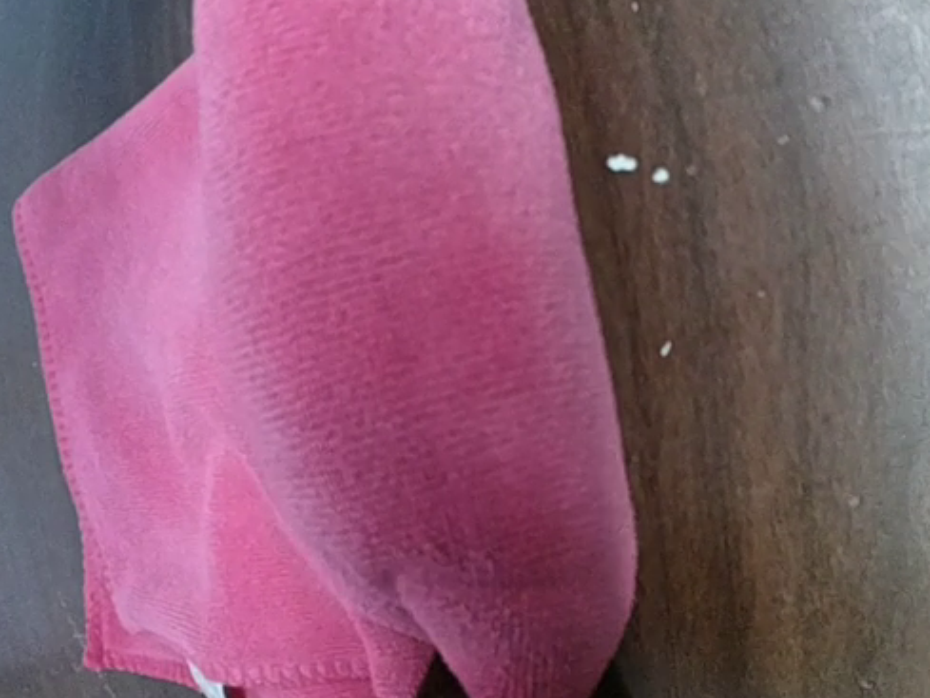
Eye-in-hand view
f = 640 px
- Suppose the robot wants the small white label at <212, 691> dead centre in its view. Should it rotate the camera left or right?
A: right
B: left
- B
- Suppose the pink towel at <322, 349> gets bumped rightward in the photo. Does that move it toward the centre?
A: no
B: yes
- B
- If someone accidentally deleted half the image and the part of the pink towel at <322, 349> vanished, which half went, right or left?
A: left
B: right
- A
